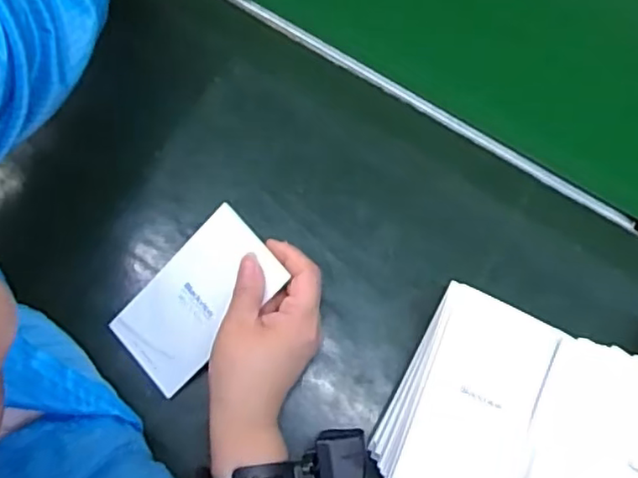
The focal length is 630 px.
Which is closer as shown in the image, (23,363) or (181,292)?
(23,363)

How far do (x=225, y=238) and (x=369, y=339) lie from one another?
12.2 centimetres

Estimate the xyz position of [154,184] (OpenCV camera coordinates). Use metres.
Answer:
(-0.125, -0.042, 0.481)

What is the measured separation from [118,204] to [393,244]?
21.0 centimetres

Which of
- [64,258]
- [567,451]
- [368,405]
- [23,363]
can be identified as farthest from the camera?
[64,258]

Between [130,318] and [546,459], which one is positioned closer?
[546,459]

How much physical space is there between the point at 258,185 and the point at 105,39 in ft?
0.606

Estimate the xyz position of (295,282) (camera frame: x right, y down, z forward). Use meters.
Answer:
(-0.015, 0.027, 0.392)

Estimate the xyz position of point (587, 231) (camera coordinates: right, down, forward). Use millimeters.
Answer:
(199, -6, 468)

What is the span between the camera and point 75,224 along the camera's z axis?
479 mm

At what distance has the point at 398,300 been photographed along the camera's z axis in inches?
17.58

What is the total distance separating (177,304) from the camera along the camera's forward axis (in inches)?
16.78

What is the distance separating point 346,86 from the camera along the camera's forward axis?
0.509 m

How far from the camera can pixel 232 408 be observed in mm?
373

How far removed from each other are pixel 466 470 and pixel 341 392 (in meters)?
0.101

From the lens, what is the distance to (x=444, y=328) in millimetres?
385

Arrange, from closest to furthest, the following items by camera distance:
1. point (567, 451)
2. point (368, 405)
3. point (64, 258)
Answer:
point (567, 451) < point (368, 405) < point (64, 258)

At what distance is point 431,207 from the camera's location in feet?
1.541

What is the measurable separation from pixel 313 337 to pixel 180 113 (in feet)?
0.739

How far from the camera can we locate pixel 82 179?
1.620 feet

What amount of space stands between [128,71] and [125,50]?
0.74 inches

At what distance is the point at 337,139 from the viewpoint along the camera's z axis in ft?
1.617
